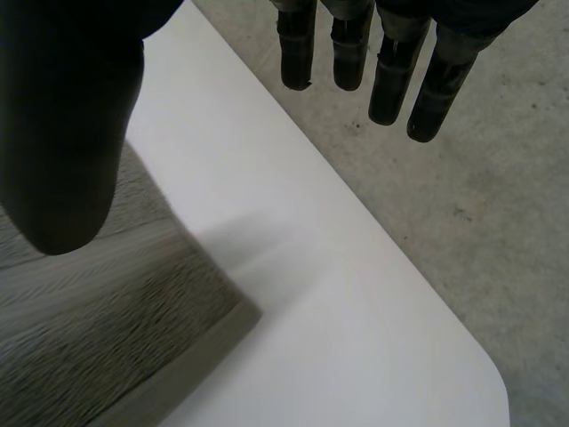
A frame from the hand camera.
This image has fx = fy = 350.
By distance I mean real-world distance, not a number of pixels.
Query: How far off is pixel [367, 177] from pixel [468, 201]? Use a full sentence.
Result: A straight line from pixel [468, 201] to pixel [367, 177] would be 153 millimetres long.
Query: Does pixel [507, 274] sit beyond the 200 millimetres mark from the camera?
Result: Yes.
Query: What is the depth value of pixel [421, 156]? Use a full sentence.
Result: From where the picture was taken, pixel [421, 156] is about 526 millimetres away.
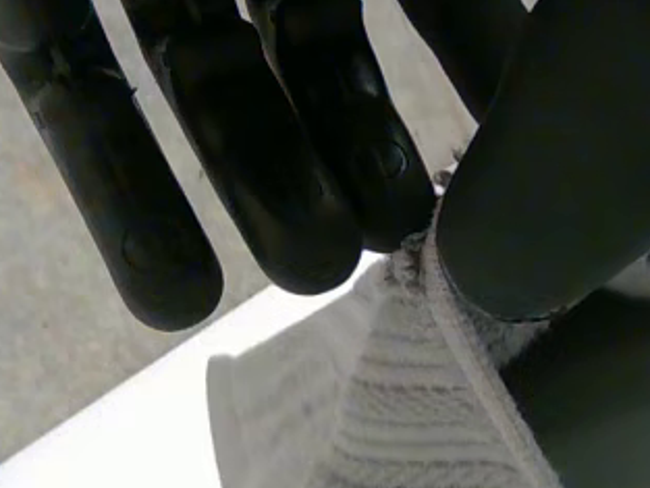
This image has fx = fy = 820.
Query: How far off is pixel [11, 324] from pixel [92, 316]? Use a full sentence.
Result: A straight line from pixel [92, 316] to pixel [11, 324] would be 55 millimetres long.
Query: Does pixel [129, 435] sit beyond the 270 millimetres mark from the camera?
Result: Yes.
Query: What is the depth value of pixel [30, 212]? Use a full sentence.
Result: From where the picture was taken, pixel [30, 212] is about 600 millimetres away.
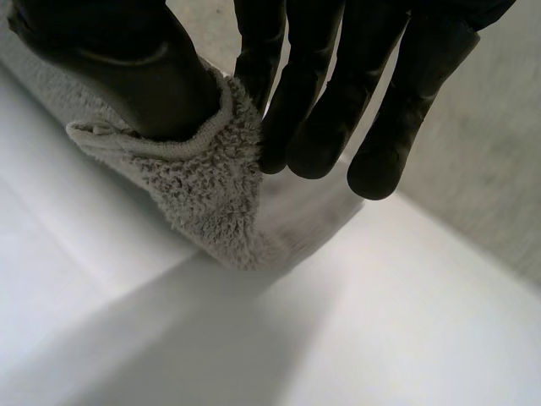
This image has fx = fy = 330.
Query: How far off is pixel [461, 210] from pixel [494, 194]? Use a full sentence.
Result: A straight line from pixel [494, 194] to pixel [461, 210] would be 54 millimetres long.
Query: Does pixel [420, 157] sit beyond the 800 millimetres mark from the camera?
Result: No.
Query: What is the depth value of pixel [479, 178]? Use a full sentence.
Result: From where the picture was taken, pixel [479, 178] is about 547 millimetres away.
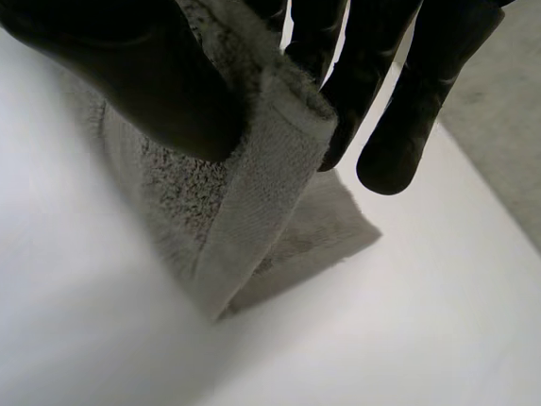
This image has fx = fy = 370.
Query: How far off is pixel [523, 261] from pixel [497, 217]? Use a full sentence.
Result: A straight line from pixel [497, 217] to pixel [523, 261] would be 77 millimetres long.
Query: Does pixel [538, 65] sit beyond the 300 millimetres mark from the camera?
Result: Yes.
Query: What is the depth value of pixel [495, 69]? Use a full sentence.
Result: From where the picture was taken, pixel [495, 69] is about 606 millimetres away.
